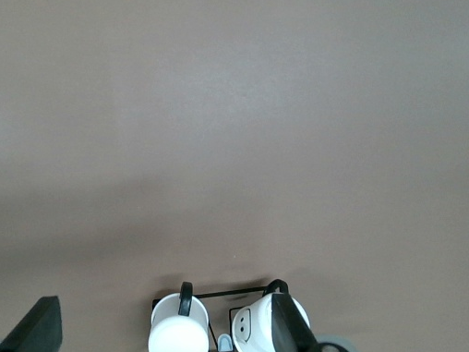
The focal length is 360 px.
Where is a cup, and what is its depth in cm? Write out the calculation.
Position in the image: (179, 335)
Edges: (151, 328), (207, 328)
Size in pixels = 207 − 151 = 56 px
True size ≈ 8.1 cm
Distance from the camera = focal length × true size ÷ size in pixels = 360 × 8.1 ÷ 56 = 52.1 cm
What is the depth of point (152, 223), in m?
0.633
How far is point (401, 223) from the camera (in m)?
0.645
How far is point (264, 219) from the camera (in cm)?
63.7
